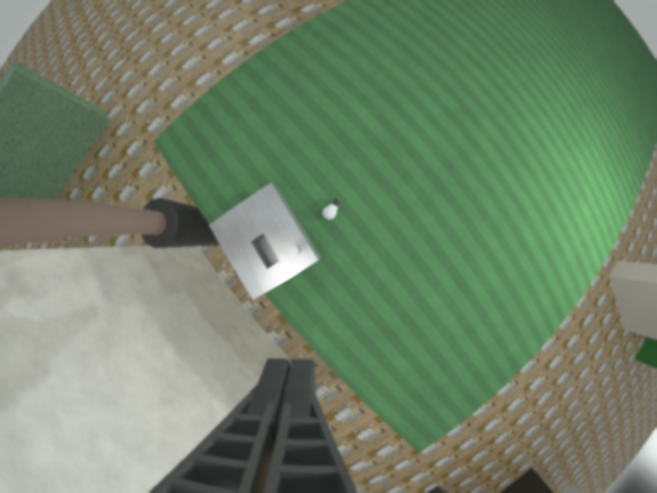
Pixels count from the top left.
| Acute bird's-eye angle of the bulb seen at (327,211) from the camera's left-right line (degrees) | 55 |
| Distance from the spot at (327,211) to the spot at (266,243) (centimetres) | 10.4 |
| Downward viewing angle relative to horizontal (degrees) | 89 |
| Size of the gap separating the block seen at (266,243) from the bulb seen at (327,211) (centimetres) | 3.8 |
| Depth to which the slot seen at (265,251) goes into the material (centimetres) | 4.0 |
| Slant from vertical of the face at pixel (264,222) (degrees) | 90 |
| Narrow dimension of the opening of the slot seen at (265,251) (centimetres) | 2.2 |
